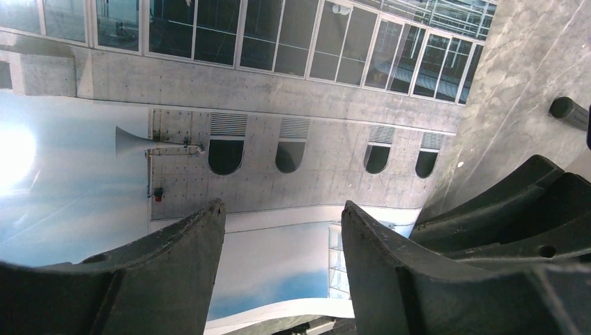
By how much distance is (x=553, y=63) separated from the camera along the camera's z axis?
0.267m

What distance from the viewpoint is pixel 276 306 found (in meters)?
0.199

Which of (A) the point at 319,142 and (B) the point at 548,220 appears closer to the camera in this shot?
(A) the point at 319,142

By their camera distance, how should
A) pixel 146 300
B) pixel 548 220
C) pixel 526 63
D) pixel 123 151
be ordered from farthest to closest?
pixel 526 63
pixel 548 220
pixel 123 151
pixel 146 300

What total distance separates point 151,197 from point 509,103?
11.31 inches

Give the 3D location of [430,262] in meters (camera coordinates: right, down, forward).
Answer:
(0.034, 0.023, 0.075)

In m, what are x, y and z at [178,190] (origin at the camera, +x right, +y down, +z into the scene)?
(-0.053, 0.010, 0.138)

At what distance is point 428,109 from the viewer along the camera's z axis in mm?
189

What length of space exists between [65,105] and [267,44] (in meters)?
0.080

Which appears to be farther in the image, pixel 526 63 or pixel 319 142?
pixel 526 63

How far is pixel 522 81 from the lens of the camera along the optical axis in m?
0.253

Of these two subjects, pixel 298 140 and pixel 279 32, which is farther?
pixel 298 140

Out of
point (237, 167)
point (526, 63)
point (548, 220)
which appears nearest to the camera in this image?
point (237, 167)

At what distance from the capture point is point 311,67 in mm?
145

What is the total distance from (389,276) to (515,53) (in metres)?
0.247

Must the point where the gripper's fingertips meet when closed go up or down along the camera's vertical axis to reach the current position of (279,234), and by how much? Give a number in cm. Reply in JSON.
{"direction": "down", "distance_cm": 2.1}

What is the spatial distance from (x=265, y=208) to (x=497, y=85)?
0.691ft

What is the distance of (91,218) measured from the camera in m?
0.124

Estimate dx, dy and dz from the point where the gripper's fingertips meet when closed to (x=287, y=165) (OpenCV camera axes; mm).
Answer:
(2, -20, 12)

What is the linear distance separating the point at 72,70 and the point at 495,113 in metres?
0.289

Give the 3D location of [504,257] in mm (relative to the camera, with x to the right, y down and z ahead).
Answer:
(136, 57, 192)

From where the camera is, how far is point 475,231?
22.4 cm

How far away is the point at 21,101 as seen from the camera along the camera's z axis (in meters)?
0.099

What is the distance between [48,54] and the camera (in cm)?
9.8

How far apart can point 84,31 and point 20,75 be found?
2.4 cm

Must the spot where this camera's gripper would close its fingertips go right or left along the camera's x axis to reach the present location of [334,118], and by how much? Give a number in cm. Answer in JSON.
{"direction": "right", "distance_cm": 2.8}

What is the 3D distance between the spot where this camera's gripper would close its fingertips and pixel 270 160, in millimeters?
24
